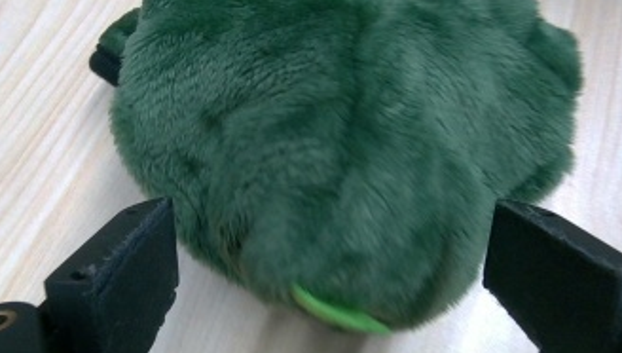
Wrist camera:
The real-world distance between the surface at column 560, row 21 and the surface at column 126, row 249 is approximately 22 cm.
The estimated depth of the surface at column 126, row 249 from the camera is 7 cm.
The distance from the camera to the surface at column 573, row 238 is 8 cm.
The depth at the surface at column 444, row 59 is 13 cm.
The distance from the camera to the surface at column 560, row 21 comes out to 21 cm.
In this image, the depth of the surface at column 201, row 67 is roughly 13 cm.
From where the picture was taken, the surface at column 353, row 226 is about 11 cm away.
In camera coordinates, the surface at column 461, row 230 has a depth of 11 cm.
